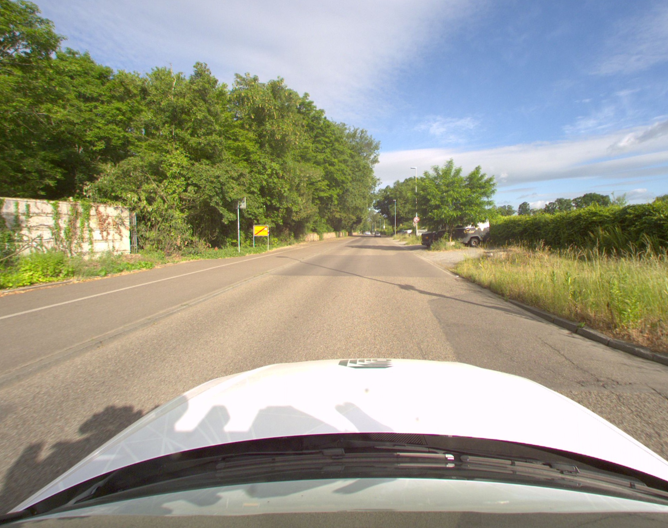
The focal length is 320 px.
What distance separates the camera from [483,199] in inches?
783

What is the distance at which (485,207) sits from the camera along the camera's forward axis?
67.8 ft

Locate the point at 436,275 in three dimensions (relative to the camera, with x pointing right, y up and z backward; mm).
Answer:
(3489, -370, -10684)

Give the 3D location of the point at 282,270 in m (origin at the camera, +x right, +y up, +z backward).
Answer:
(-1.86, -0.23, -12.17)

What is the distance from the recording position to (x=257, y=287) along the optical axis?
8.92 metres

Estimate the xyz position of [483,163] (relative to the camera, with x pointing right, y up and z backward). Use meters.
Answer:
(9.91, 6.54, -20.11)

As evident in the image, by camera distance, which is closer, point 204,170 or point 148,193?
point 204,170

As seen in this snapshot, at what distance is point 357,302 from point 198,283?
4.60m

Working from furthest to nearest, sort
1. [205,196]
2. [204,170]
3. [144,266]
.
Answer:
[205,196] > [204,170] > [144,266]

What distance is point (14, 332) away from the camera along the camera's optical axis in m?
5.17

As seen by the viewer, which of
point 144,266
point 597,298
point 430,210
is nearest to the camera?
point 597,298

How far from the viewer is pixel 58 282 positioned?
9.22 metres

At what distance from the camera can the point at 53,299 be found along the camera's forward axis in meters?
7.29

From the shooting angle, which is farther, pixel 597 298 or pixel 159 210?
pixel 159 210

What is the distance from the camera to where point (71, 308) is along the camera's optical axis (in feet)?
21.2

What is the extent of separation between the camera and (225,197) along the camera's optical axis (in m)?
17.1

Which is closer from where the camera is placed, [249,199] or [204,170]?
[204,170]

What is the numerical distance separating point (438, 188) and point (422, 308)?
17.3 meters

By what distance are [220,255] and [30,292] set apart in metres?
8.79

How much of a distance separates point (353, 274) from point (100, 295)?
6689 mm

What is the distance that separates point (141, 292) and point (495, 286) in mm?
8438

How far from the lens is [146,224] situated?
20.0 m

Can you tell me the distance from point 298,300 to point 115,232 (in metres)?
14.2
